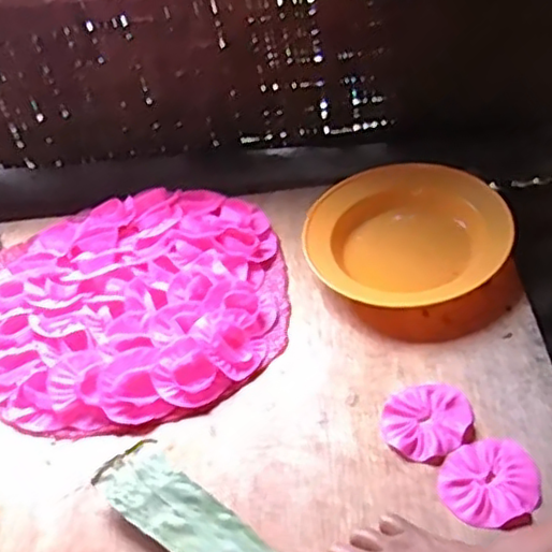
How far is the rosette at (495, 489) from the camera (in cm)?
56.3
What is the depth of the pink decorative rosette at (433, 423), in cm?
60.9
